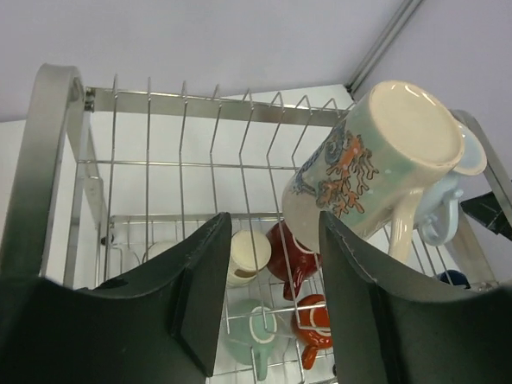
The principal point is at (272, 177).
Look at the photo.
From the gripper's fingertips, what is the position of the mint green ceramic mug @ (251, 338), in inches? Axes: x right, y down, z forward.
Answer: [-1.2, 8.1, 12.6]
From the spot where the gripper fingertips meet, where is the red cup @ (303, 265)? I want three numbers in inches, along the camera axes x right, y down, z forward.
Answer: [2.0, 4.8, 15.5]
